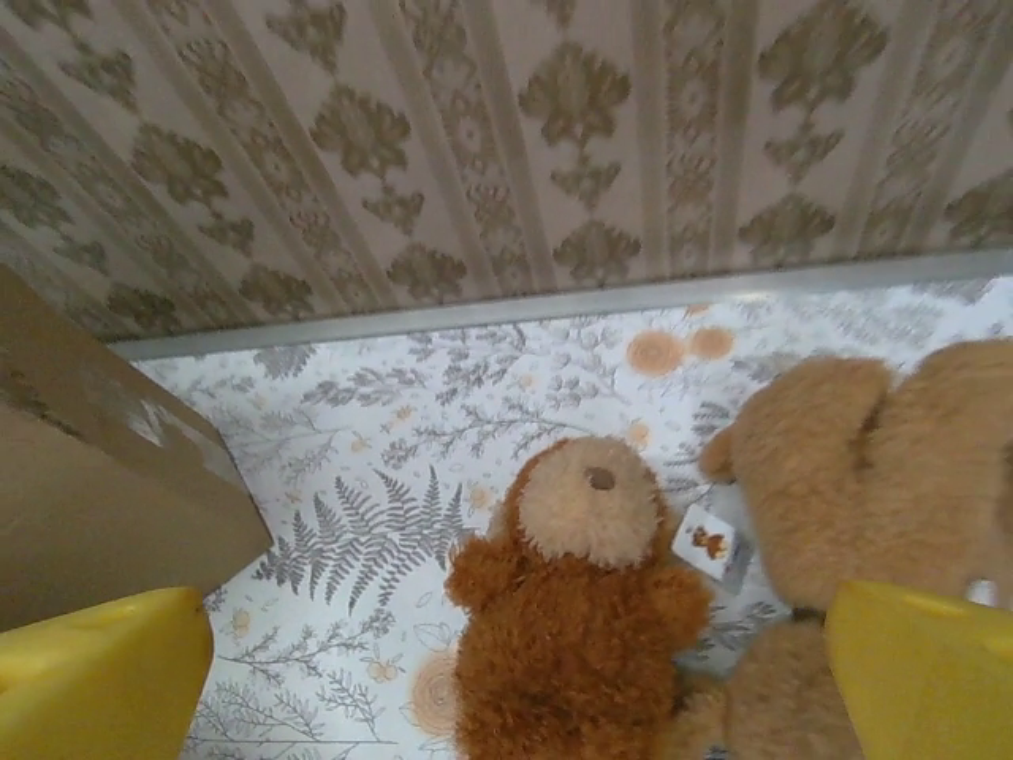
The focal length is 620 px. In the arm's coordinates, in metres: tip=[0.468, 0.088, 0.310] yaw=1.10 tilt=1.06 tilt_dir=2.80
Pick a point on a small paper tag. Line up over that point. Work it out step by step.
Small paper tag: pixel (709, 543)
Where the gripper would land: (624, 735)
Gap right in the picture ≈ 0.056 m
Gap up in the picture ≈ 0.100 m
Picture right, in the arm's axes = (cos(yaw), sin(yaw)) = (cos(1.10), sin(1.10)) = (0.454, 0.891)
Picture up, in the arm's axes = (-sin(yaw), cos(yaw)) = (-0.891, 0.454)
Move = gap right · picture right + gap up · picture up = 0.056 · (0.454, 0.891) + 0.100 · (-0.891, 0.454) = (-0.064, 0.095) m
Goal = tip + move = (0.468, 0.088) + (-0.064, 0.095) = (0.404, 0.183) m
Distance to move = √((-0.064)² + 0.095²) = 0.115 m
Lined up before moving (within 0.02 m)? 0.115 ≥ 0.02, so no
